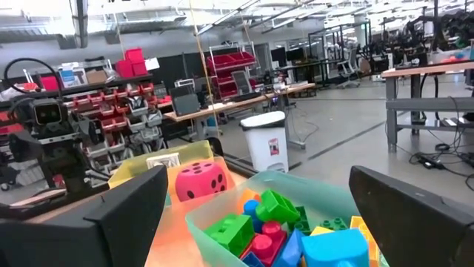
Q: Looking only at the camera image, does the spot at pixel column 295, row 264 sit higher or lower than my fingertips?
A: Lower
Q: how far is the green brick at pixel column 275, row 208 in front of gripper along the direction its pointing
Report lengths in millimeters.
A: 169 mm
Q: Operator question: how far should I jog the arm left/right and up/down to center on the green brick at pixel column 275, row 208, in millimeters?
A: Right: 39 mm / down: 148 mm
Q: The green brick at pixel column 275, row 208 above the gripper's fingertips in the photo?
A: No
